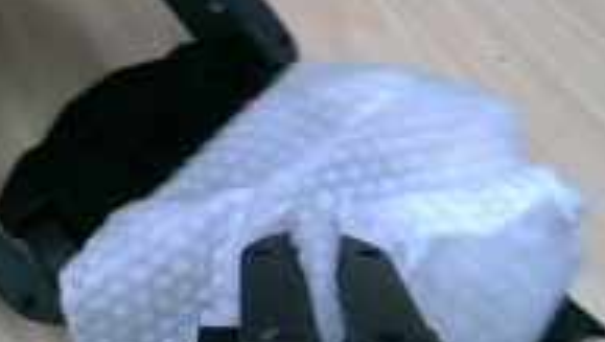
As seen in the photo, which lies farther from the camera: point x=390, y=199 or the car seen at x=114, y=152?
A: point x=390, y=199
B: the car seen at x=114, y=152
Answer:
B
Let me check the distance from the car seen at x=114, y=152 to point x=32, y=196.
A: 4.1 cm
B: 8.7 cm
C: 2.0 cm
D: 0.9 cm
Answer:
C
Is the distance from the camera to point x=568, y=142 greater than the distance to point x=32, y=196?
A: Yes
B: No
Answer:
A
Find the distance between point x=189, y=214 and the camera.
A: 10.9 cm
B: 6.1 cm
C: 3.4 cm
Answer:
A
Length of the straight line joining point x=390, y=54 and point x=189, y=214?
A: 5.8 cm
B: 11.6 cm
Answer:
B
